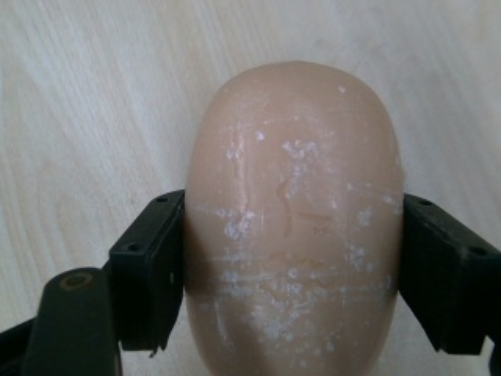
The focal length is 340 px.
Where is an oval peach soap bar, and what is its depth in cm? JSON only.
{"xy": [293, 221], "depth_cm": 7.0}
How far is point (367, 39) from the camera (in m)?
0.12
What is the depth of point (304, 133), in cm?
7.1
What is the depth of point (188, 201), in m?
0.08
